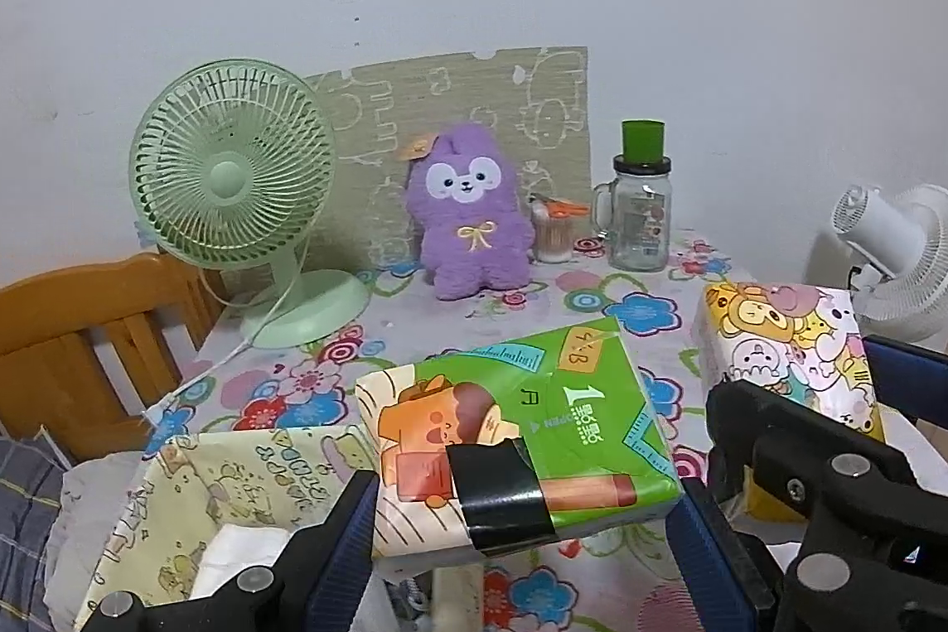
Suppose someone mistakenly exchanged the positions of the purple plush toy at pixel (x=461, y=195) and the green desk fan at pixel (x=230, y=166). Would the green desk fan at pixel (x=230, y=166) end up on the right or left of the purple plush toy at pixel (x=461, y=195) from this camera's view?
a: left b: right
b
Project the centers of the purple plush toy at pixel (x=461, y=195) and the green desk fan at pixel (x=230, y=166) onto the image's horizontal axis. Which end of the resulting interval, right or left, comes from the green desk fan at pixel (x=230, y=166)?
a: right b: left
b
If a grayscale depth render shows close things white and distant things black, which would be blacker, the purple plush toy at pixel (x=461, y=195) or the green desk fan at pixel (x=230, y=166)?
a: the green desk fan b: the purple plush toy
b
